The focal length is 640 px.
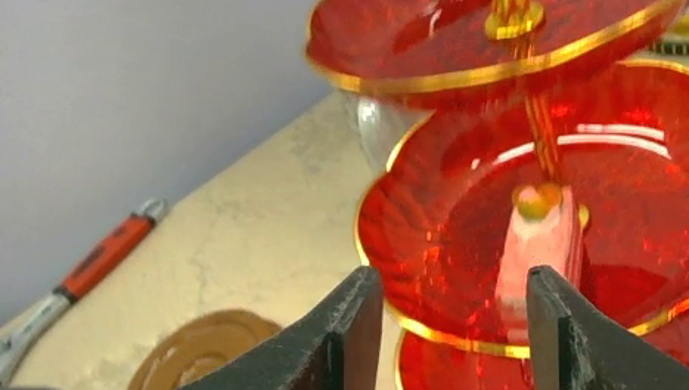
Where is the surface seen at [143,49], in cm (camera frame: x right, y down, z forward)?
(-19.8, -14.7, 69.8)

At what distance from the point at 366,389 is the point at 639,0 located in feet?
0.523

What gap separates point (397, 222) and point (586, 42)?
17.0cm

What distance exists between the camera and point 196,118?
744 mm

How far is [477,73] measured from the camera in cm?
18.0

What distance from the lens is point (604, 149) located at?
0.980ft

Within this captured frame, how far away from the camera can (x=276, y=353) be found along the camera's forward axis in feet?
0.313

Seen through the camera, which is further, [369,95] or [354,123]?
[354,123]

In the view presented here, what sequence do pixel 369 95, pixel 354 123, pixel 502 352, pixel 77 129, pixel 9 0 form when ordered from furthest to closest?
1. pixel 77 129
2. pixel 9 0
3. pixel 354 123
4. pixel 502 352
5. pixel 369 95

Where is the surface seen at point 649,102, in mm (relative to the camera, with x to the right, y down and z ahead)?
(154, -47, 304)

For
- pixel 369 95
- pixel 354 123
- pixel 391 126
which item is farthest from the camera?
pixel 354 123

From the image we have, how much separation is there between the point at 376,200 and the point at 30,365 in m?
0.411

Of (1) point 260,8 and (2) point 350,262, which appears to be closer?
(2) point 350,262

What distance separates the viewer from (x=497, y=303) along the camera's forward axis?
248 millimetres

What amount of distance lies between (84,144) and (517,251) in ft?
1.801

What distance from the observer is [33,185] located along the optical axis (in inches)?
26.68

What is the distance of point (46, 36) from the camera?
65.1cm

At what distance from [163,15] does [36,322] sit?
12.57 inches

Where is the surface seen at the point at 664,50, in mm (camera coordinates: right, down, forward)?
(306, -139, 573)

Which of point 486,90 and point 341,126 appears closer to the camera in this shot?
point 486,90

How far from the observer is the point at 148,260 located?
65.1cm

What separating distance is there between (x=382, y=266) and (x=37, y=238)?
504 millimetres

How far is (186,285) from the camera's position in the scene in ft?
1.948
